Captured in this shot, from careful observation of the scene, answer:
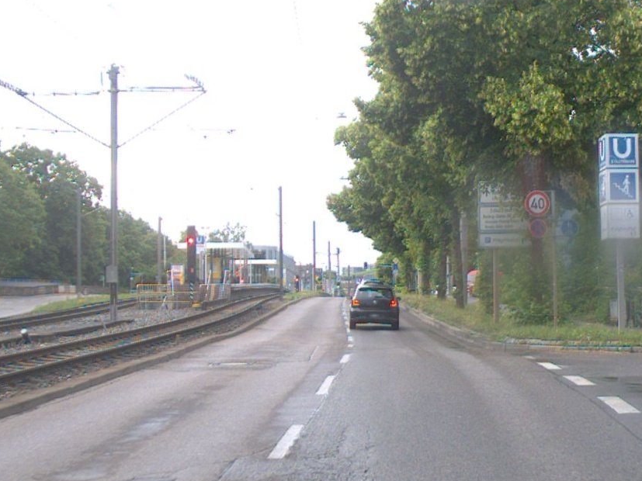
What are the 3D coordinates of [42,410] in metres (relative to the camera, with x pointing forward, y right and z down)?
(14.13, -3.03, 1.77)

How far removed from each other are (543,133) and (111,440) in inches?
762

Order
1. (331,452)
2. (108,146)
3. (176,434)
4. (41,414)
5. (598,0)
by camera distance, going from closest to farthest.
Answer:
(331,452) < (176,434) < (41,414) < (598,0) < (108,146)

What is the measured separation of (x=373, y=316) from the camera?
4070cm

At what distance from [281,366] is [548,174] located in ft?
42.8

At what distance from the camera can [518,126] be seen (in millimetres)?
29639

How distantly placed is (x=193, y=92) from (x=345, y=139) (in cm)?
1330

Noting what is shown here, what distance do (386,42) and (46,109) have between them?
1412 cm

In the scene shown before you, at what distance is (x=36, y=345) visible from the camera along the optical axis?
2759cm

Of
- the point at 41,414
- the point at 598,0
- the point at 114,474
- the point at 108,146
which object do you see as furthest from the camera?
the point at 108,146

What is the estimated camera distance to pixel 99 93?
4140cm

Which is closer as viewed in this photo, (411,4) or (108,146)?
(411,4)

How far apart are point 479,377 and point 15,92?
2684 centimetres

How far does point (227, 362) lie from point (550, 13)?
1353 centimetres

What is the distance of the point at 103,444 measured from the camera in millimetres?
11231

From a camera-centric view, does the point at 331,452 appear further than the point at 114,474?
Yes

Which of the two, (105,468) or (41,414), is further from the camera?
(41,414)

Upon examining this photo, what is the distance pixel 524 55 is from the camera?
1242 inches

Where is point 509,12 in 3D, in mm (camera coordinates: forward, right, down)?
(30130, 4559, -5249)

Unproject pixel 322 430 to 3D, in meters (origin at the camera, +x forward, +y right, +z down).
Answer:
(12.01, 0.02, 1.73)

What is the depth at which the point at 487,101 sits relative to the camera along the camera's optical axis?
31125mm

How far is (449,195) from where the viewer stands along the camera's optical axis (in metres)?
53.9

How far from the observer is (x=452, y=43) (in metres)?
31.5
